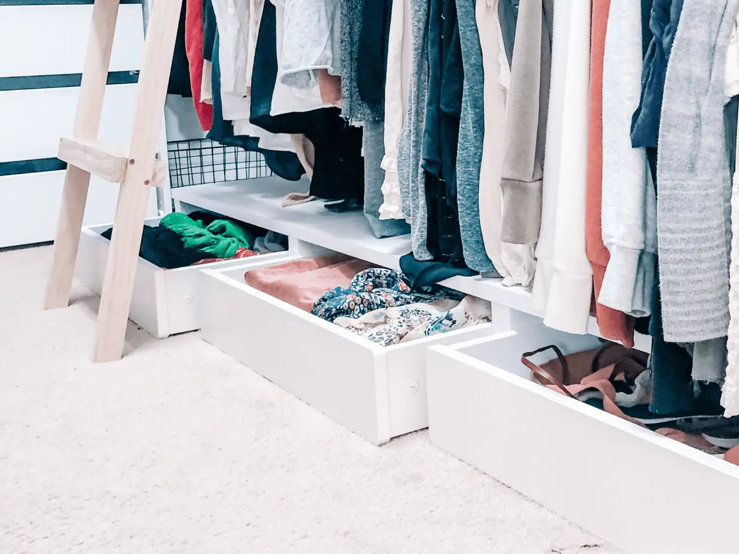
In this photo, of the white shelf near x=343, y=233 and the black wire basket, the one closer to the camera is the white shelf.
The distance from the camera to the white open drawer near x=320, y=357 is 330 centimetres.
From the viewpoint of this photo, the spot at pixel x=552, y=469 is 285 centimetres away.
The 3D distance between the black wire basket near x=211, y=164 and the spot at pixel x=552, y=469 comes to 238 centimetres.
